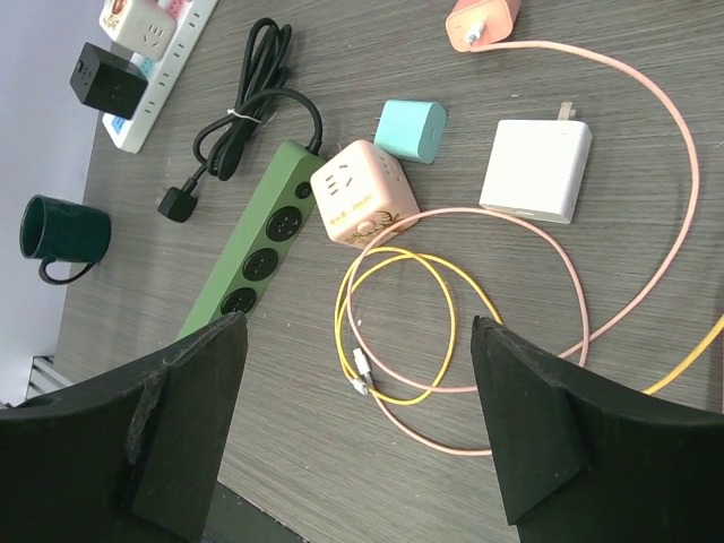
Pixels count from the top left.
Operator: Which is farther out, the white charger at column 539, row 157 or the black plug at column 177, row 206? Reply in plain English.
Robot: The black plug is more distant.
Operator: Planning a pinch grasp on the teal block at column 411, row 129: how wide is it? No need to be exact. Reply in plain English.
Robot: I'd put it at 5cm.
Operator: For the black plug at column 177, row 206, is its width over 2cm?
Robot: Yes
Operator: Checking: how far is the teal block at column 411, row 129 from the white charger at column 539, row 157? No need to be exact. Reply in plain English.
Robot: Roughly 10cm in a straight line.
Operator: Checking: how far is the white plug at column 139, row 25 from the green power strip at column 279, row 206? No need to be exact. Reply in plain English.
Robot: That's roughly 32cm.
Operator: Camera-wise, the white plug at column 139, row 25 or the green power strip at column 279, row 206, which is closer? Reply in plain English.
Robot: It looks like the green power strip is nearer.
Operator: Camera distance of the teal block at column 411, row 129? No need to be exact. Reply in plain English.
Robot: Around 32cm.
